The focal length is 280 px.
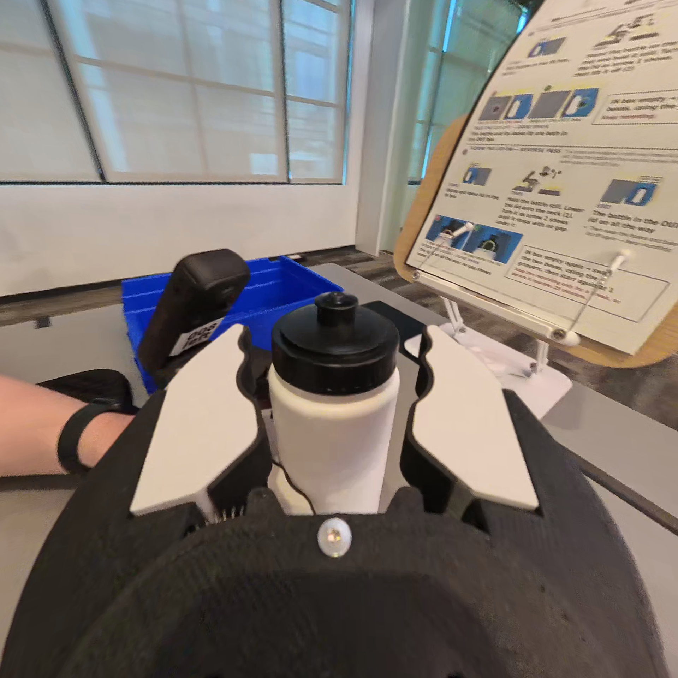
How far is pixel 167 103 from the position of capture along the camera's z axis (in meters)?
2.16

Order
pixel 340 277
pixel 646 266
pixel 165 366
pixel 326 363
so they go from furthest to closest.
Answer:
pixel 340 277 > pixel 646 266 > pixel 165 366 > pixel 326 363

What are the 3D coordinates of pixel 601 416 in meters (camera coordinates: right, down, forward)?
(0.358, 0.106, 0.389)

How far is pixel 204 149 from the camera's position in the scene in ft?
7.93

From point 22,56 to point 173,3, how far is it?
3.329ft

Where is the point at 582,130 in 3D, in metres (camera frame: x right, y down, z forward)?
(0.254, -0.218, 0.297)

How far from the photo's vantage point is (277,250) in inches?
123.57

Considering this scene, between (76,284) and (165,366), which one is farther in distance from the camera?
(76,284)

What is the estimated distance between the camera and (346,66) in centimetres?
279.8

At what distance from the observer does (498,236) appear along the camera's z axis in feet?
1.15

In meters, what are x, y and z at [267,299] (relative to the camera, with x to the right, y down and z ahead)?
(-0.152, -0.083, 0.603)

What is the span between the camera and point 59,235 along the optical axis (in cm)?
206.6

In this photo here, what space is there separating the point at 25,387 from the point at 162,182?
2.70 m

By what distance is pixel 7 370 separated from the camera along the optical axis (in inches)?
16.11

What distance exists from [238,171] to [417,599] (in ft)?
10.49

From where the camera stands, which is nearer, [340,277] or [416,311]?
[416,311]

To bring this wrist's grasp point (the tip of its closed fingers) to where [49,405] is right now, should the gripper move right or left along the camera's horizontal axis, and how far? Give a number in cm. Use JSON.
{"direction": "left", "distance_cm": 27.3}

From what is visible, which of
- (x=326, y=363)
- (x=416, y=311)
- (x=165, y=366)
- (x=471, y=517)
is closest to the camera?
(x=471, y=517)

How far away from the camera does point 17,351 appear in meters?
0.45

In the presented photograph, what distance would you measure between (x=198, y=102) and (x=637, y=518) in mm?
3190

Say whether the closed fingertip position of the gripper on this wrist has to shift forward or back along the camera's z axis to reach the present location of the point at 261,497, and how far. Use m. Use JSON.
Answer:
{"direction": "back", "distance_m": 0.085}

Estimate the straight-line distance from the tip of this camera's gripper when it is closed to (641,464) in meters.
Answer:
0.42

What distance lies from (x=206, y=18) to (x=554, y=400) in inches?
127.12

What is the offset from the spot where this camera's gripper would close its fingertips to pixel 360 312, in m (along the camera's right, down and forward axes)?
(0.013, -0.009, 0.011)

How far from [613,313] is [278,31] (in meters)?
3.37

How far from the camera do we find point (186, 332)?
18.3 cm

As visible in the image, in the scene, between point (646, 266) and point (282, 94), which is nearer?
point (646, 266)
